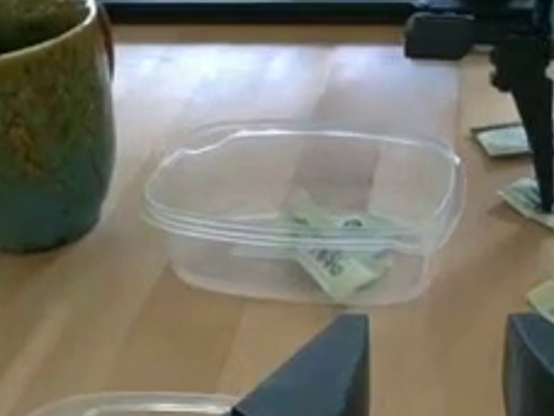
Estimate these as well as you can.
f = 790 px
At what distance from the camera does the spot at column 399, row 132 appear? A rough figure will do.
around 20 inches
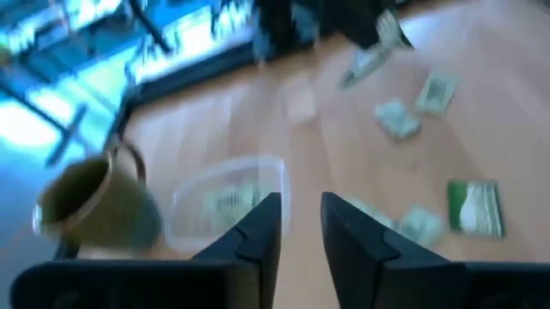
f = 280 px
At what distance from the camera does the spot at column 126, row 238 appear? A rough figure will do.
around 13 inches
